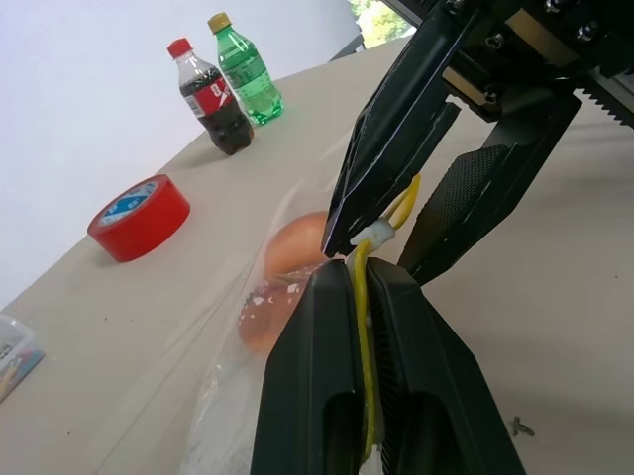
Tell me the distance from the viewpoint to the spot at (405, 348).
6.4 centimetres.
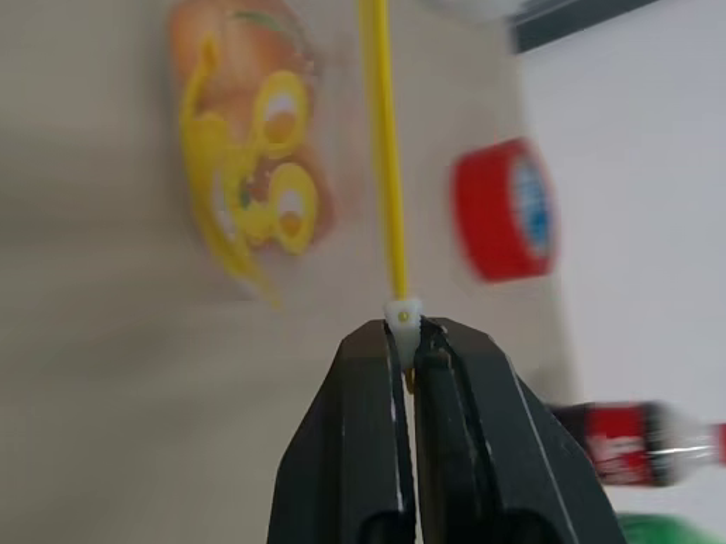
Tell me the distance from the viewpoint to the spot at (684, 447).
36.3 centimetres.
